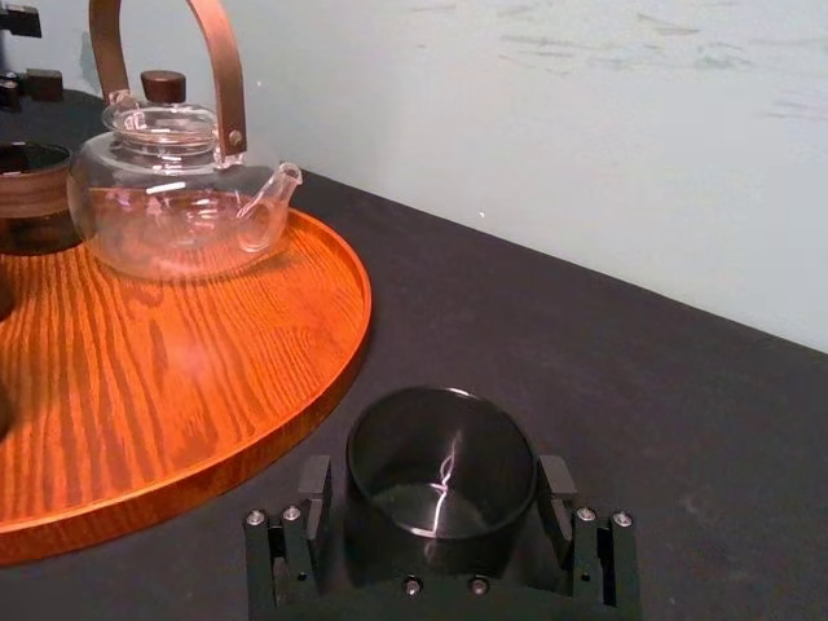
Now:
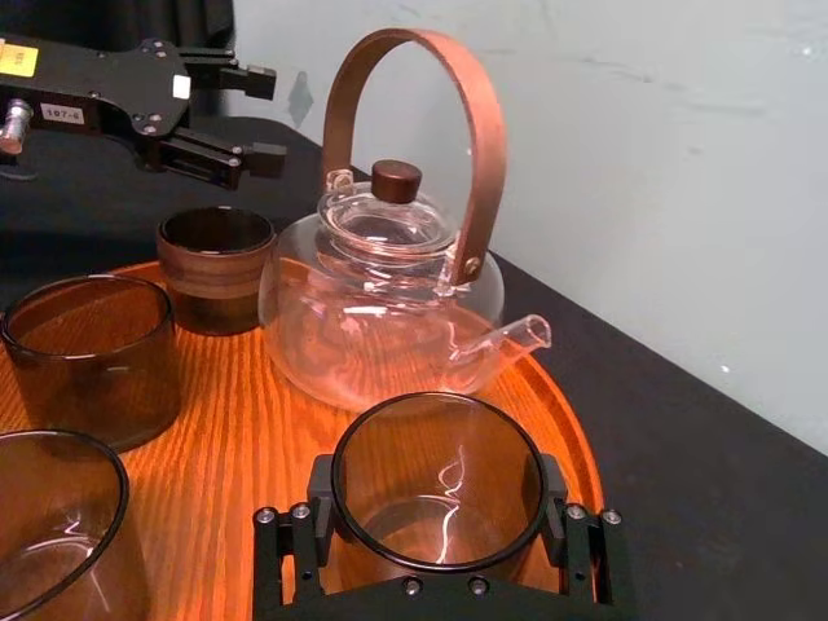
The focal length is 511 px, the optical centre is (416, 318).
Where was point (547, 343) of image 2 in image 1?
[300, 180]
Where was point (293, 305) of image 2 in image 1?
[100, 201]
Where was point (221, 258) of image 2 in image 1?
[25, 177]
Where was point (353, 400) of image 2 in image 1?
[173, 268]
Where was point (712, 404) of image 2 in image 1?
[472, 239]
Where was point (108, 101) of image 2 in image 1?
out of view
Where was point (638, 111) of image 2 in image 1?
[375, 21]
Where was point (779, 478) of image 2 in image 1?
[514, 272]
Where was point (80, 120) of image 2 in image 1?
out of view
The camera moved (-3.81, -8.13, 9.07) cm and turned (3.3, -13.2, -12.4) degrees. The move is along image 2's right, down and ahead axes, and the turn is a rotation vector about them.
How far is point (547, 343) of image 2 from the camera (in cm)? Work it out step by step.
Match in image 1: (300, 180)
Lens distortion: small
With the camera's turn undone = (300, 180) rotated by (-3.3, 13.2, 12.4) degrees = (448, 205)
Parallax in y = 205 - 343 = -138 px
Pixels from centre = 205 - 318 = -113 px
Depth = (focal length × move down - pixels from centre × move ahead) / parallax = (511 × (-8.13) - (-113) × 9.07) / (-138) = (-4154.43 - (-1024.91)) / (-138) = -3129.52 / (-138) = 22.7 cm
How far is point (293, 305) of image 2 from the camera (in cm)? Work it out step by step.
Match in image 1: (100, 201)
Lens distortion: small
With the camera's turn undone = (100, 201) rotated by (-3.3, 13.2, 12.4) degrees = (272, 195)
Parallax in y = 195 - 305 = -110 px
Pixels from centre = 195 - 318 = -123 px
Depth = (focal length × move down - pixels from centre × move ahead) / parallax = (511 × (-8.13) - (-123) × 9.07) / (-110) = (-4154.43 - (-1115.61)) / (-110) = -3038.82 / (-110) = 27.6 cm
